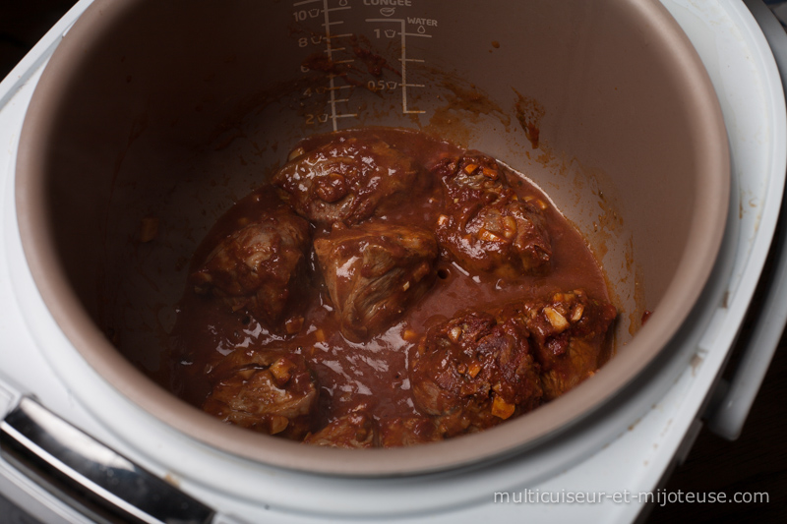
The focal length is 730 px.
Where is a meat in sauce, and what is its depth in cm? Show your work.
Location: (388, 297)
Edges: (179, 317), (604, 281)
Span in pixels = sqrt((604 - 179)^2 + (317 - 281)^2) = 427 px
Physical span ≈ 19.3 cm
Distance from the camera = focal length * physical span / span in pixels = 730 * 19.3 / 427 = 33.0 cm
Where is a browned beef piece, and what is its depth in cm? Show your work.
Location: (344, 179)
Edges: (274, 185), (414, 167)
Span in pixels = sqrt((414 - 274)^2 + (185 - 167)^2) = 141 px
Physical span ≈ 6.8 cm
Distance from the camera = focal length * physical span / span in pixels = 730 * 6.8 / 141 = 35.2 cm
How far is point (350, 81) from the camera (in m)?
0.369
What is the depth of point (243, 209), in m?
0.368
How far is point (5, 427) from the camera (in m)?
0.228
